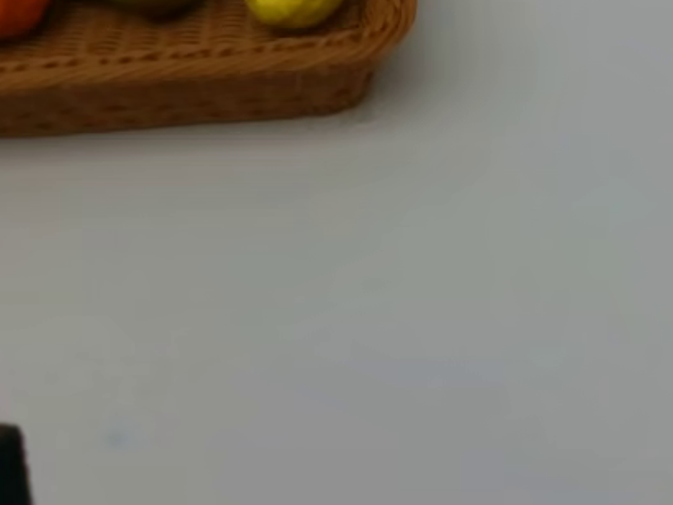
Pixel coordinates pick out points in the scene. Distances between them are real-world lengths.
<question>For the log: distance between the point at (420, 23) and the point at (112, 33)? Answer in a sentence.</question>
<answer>A straight line from the point at (420, 23) to the point at (112, 33) would be 0.185 meters long.</answer>
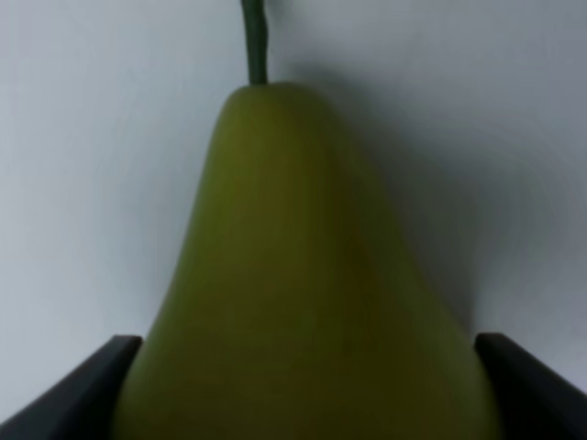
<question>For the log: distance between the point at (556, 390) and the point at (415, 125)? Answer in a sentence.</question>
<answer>A straight line from the point at (556, 390) to the point at (415, 125) would be 0.058 meters long.</answer>
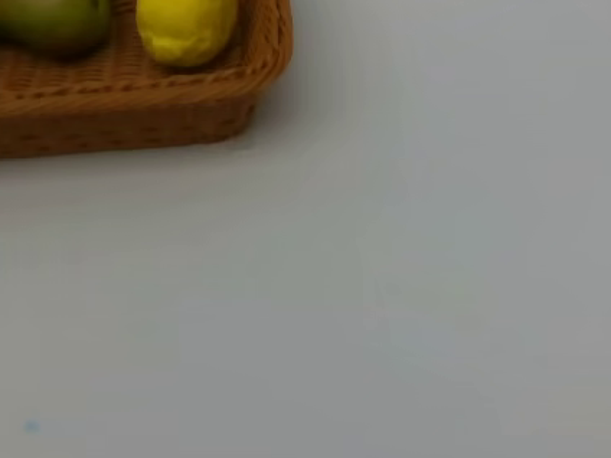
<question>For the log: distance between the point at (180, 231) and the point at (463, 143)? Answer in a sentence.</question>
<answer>A straight line from the point at (180, 231) to the point at (463, 143) would be 0.181 meters long.</answer>
